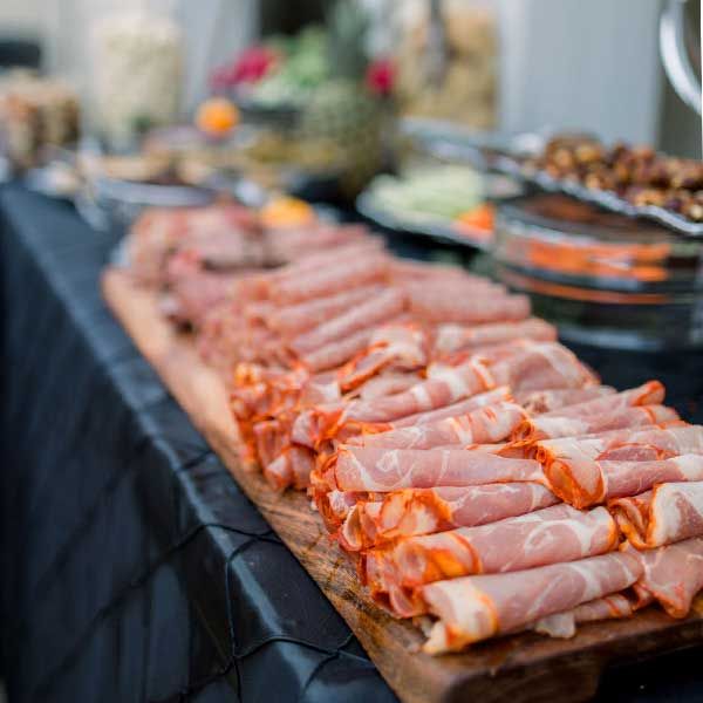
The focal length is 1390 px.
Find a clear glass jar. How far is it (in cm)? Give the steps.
Position in the image: (136, 73)
Opposite edges: (129, 144), (142, 11)
Apparent size = √((142 - 129)² + (144 - 11)²) = 134 px
Real size ≈ 21.0 cm
Distance = focal length × real size / apparent size = 1390 × 21.0 / 134 = 217.8 cm
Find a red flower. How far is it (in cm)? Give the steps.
Position in the image: (244, 68)
Opposite edges: (210, 84), (275, 54)
Apparent size = √((275 - 210)² + (84 - 54)²) = 72 px
Real size ≈ 12.6 cm
Distance = focal length × real size / apparent size = 1390 × 12.6 / 72 = 243.2 cm
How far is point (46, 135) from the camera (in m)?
2.04
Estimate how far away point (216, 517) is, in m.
1.11
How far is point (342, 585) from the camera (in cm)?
104.4
